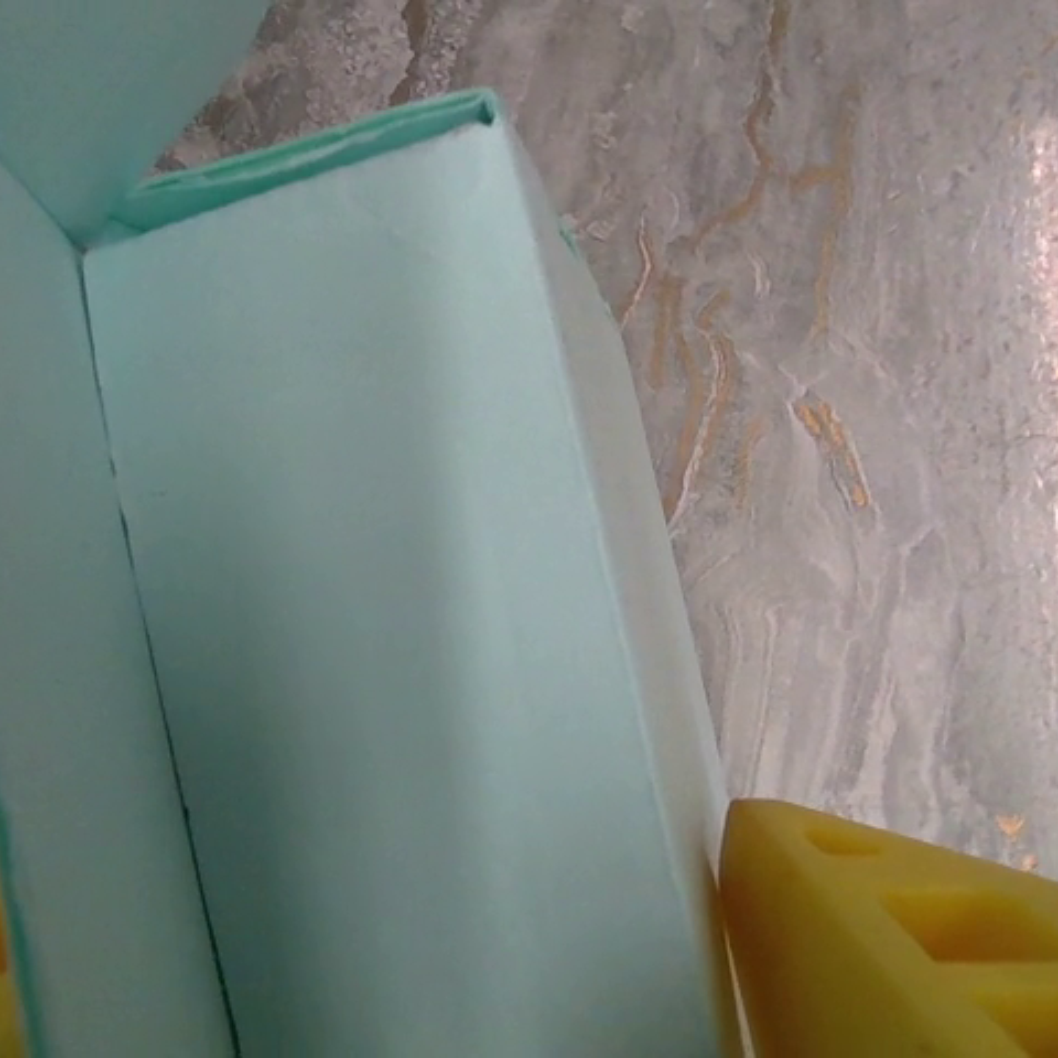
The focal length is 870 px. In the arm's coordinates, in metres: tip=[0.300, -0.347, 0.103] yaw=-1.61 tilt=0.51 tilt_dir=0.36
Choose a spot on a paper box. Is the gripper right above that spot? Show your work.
Paper box: pixel (384, 620)
Going straight down, the gripper lands at: (470, 855)
Offset right in the picture ≈ -0.002 m
Offset up in the picture ≈ 0.027 m
Picture right, in the arm's axes = (cos(yaw), sin(yaw)) = (cos(-1.61), sin(-1.61)) = (-0.039, -0.999)
Picture up, in the arm's axes = (-sin(yaw), cos(yaw)) = (0.999, -0.039)
Move = offset right × picture right + offset up × picture up = -0.002 × (-0.039, -0.999) + 0.027 × (0.999, -0.039) = (0.027, 0.001) m
Goal = tip + move = (0.300, -0.347) + (0.027, 0.001) = (0.327, -0.346) m
Distance to move = √(0.027² + 0.001²) = 0.027 m
Lined up (within 0.02 m)? 0.027 ≥ 0.02, so no
